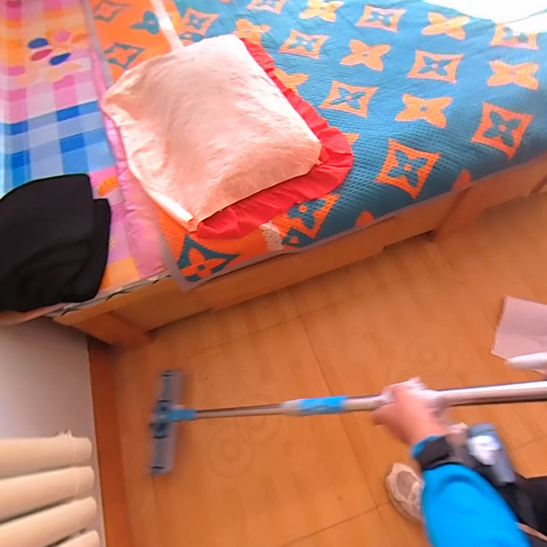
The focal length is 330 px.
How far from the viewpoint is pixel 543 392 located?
0.412 metres

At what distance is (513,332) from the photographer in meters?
1.076

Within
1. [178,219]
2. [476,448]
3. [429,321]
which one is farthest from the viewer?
[429,321]

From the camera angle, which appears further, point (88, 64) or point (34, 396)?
point (88, 64)

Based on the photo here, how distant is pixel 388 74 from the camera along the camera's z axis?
0.979m

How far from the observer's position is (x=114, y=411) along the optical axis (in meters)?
1.062

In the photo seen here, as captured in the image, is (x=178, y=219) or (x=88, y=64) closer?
(x=178, y=219)

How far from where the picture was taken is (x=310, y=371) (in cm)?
110.8

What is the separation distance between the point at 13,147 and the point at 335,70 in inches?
38.66

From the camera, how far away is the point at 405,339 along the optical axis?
1106mm

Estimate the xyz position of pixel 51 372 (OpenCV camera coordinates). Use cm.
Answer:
(-65.9, 29.3, 98.5)

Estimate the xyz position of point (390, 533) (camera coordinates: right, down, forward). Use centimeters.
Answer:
(32.0, 71.4, 90.9)

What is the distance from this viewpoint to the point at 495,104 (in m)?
0.876

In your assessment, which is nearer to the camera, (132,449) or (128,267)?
(128,267)

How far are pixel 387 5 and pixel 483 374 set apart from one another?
1.235 metres

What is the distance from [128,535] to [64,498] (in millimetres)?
415

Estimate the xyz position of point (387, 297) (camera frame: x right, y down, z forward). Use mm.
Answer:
(405, 87, 1180)

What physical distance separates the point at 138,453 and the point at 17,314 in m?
0.573

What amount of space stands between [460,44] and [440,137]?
0.394m

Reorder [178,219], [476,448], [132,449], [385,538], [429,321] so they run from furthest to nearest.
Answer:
[429,321] → [132,449] → [385,538] → [178,219] → [476,448]

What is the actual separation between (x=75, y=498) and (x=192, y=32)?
133.9cm

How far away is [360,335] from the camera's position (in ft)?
3.687

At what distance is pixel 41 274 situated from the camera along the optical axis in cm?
68.1
